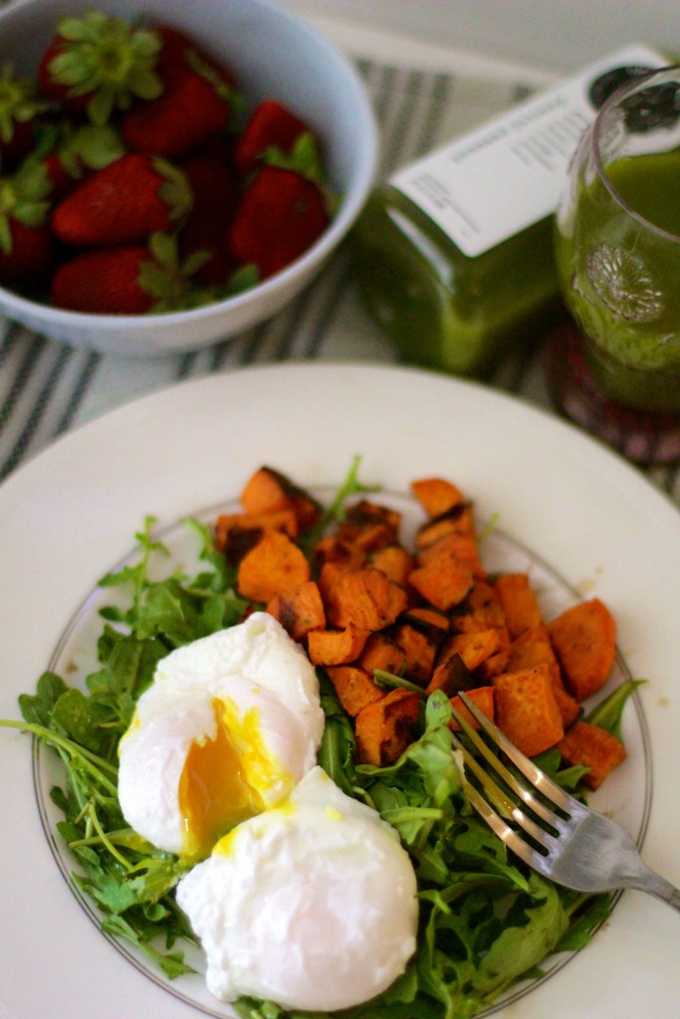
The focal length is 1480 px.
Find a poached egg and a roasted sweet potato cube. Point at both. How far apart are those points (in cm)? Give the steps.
Poached egg: at (218, 736), depth ≈ 43.9 cm
Roasted sweet potato cube: at (544, 655), depth ≈ 46.4 cm
Gap across the image ≈ 10.2 cm
Depth gap = 46.4 − 43.9 = 2.5 cm
Total distance = √(gap across the image² + depth gap²) = √(10.2² + 2.5²) = 10.5 cm
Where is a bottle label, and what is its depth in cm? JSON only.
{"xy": [514, 158], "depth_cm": 52.9}
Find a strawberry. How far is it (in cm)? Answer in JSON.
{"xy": [126, 280], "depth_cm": 50.4}
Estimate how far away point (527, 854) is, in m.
0.43
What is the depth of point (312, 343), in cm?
56.2
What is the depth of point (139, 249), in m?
0.51
